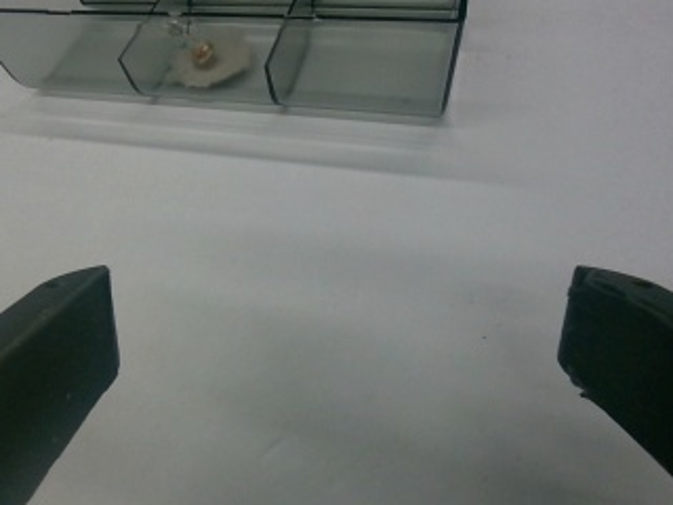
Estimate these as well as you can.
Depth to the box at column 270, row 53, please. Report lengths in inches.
6.0 inches
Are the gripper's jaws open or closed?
Wide open
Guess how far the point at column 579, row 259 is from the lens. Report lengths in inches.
5.6 inches
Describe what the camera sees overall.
The two dark jaws of a gripper reach in from the left and right over a mostly bare, pale surface. At the top is part of a clear plastic organizer with dividers, and one of its compartments holds a small beige, flat piece with a shiny gold-coloured bit on it.
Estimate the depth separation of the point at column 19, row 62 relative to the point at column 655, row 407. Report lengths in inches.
3.9 inches
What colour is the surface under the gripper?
The surface is white, looking greyish in the shadows.
